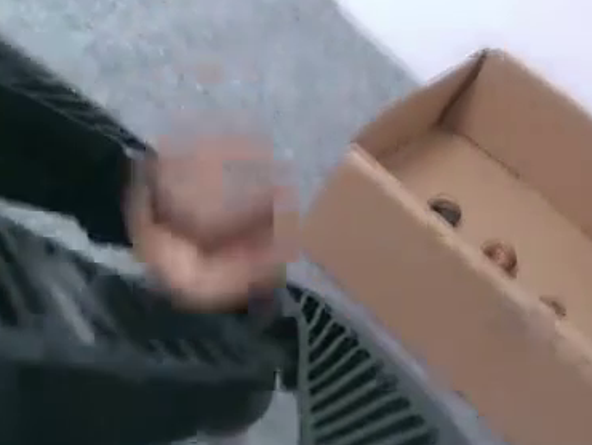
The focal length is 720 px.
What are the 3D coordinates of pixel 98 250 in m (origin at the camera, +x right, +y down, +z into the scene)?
(-0.087, 0.012, 0.318)

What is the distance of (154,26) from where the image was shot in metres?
0.436

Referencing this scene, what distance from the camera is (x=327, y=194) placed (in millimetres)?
347

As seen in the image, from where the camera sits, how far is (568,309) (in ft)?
1.402

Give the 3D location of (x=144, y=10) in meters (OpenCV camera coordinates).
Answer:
(-0.095, -0.133, 0.442)

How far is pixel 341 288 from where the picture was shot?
369 millimetres

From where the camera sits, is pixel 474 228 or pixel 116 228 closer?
pixel 116 228

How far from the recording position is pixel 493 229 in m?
0.445

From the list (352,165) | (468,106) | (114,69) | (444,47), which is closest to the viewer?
(352,165)

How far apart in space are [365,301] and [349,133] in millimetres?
127

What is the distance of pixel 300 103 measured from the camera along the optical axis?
44.9cm

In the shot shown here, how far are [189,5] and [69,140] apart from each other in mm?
392

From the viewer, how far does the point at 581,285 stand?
44.7 cm

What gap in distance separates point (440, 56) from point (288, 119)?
0.158m

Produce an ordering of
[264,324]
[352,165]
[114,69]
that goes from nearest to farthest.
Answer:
[264,324]
[352,165]
[114,69]

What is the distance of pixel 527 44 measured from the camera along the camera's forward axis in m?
0.489

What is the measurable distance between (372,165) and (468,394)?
120mm

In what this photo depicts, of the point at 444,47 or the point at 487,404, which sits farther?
the point at 444,47

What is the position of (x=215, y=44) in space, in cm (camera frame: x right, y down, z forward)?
(-5.1, -11.3, 45.0)

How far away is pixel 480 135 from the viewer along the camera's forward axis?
49.3 centimetres

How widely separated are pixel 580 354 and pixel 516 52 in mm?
256

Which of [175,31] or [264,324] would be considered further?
[175,31]

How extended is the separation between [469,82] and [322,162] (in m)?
0.125
